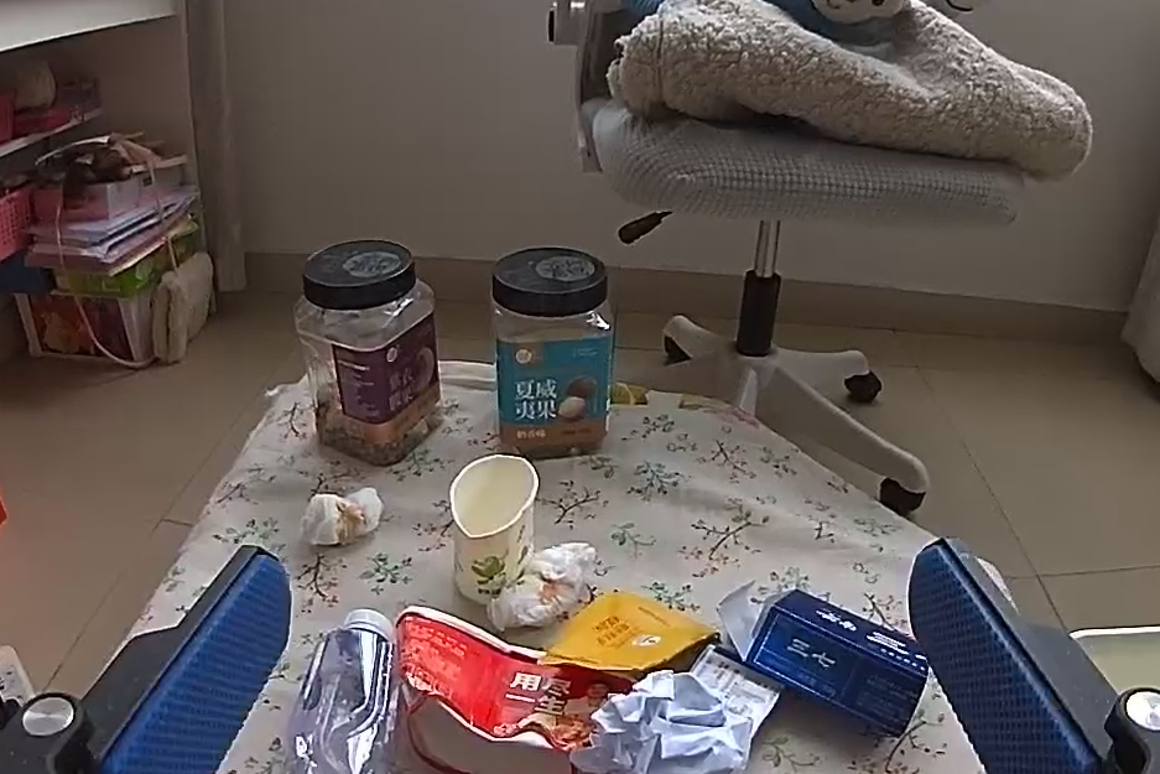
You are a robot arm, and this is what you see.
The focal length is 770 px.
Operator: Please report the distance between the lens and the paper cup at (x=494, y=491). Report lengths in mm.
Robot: 494
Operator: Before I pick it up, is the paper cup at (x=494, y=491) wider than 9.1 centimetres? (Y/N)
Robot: N
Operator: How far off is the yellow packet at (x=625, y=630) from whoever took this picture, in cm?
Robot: 44.0
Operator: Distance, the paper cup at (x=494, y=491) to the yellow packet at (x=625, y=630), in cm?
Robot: 12.7
